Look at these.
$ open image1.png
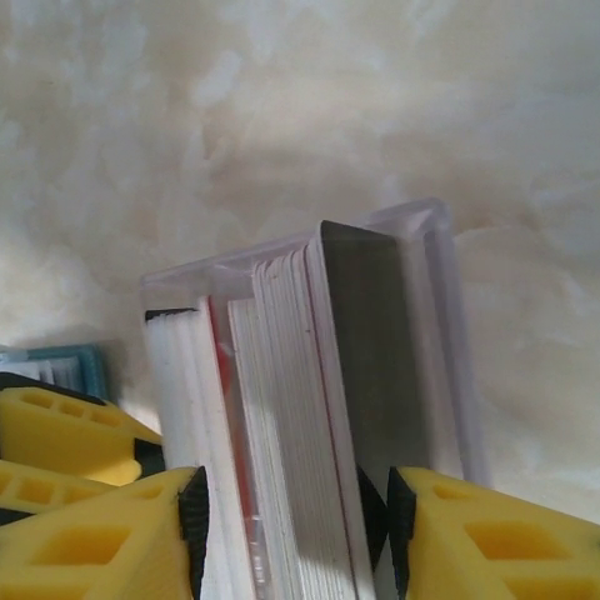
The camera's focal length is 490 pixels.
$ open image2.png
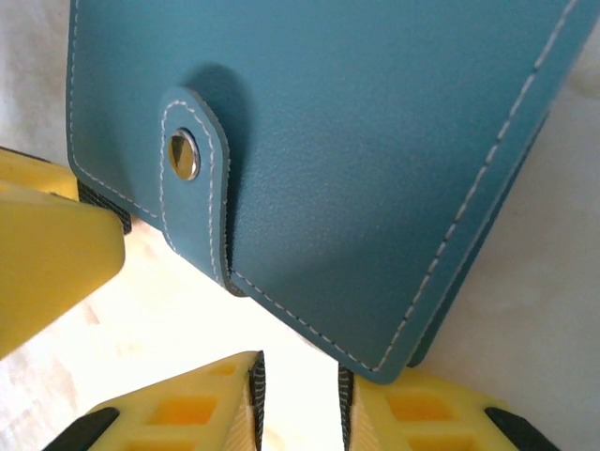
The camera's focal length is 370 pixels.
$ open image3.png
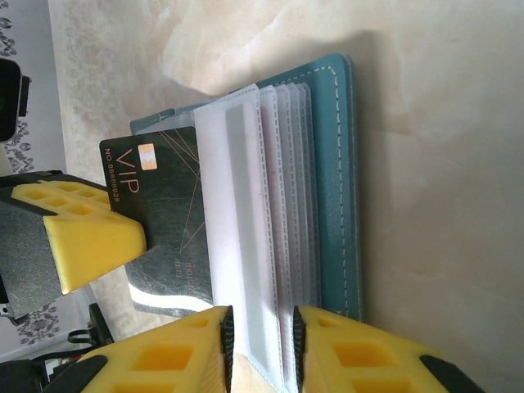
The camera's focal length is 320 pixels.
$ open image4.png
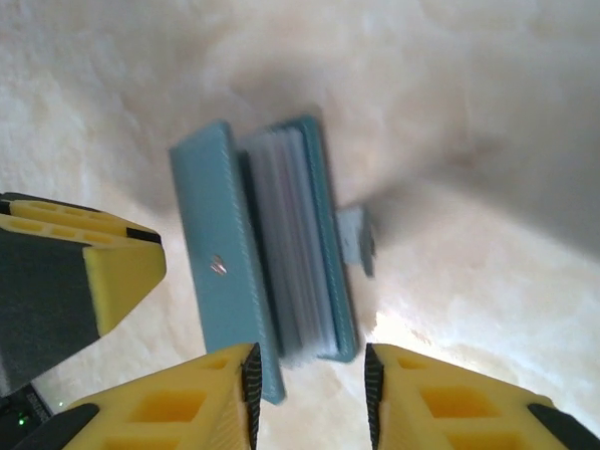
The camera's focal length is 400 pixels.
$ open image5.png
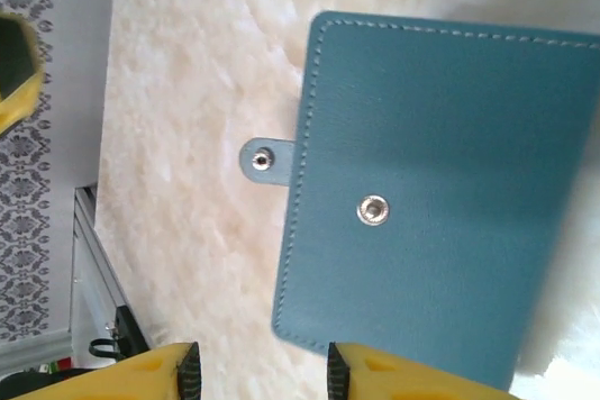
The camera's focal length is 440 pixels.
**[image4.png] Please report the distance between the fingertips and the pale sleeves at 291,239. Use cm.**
About 6.8 centimeters

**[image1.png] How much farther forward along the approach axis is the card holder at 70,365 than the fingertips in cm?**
About 12.1 centimeters

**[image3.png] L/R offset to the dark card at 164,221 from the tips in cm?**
Left: 4.3 centimeters

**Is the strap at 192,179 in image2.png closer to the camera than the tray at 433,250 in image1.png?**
Yep

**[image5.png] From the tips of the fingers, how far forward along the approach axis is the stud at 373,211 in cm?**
About 4.3 centimeters

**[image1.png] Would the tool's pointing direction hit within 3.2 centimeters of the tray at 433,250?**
Nope

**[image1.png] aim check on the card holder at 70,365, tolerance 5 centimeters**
Nope

